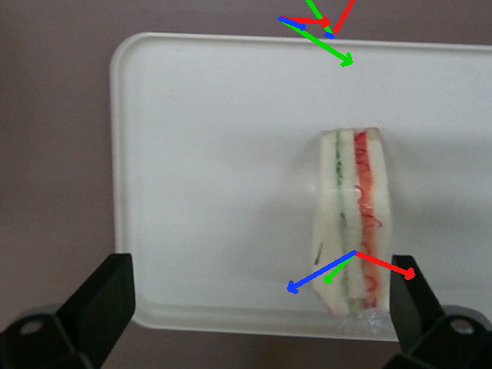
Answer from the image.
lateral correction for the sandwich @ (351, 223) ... Right 53 mm.
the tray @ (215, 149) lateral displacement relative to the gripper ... Left 58 mm.
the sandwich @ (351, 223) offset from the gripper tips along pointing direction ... 155 mm.
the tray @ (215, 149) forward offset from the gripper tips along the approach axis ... 217 mm.
